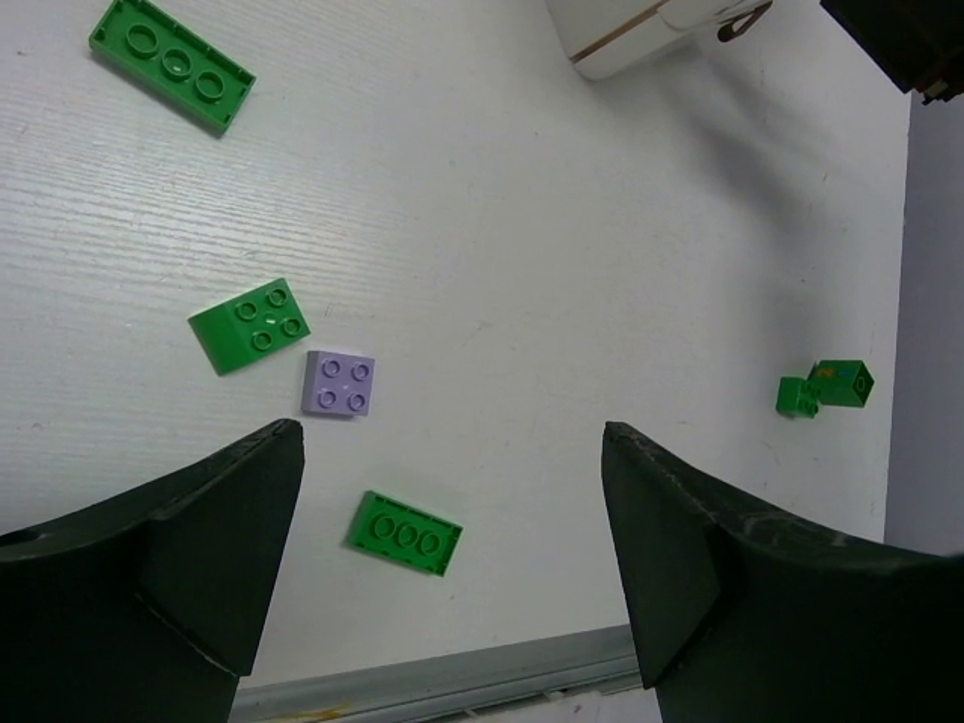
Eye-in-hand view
Query: Is the light purple brick seen at x=336, y=377 too big across to fit between gripper fingers set to 6 centimetres? Reply YES or NO.
Result: NO
Query: Hey, quick question: would the square dark green brick seen at x=249, y=327 be too wide for the gripper if the fingers open to 1.5 centimetres? Reply YES or NO.
Result: YES
Query: In camera-relative terms, what left/right, up/down and forward/back movement carries the square dark green brick seen at x=249, y=327 to the position of the light purple brick seen at x=336, y=377? Use cm. A rough figure will do. Use signs: + is right and up and forward.
Result: (4, -2, 2)
